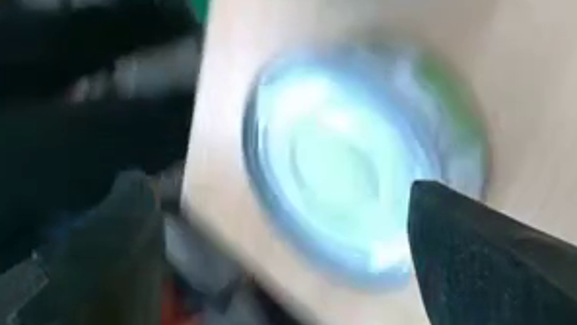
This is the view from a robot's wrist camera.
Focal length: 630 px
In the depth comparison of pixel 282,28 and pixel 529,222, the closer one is pixel 529,222.
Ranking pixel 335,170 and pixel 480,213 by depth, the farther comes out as pixel 335,170.
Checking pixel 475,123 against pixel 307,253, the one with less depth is pixel 475,123.
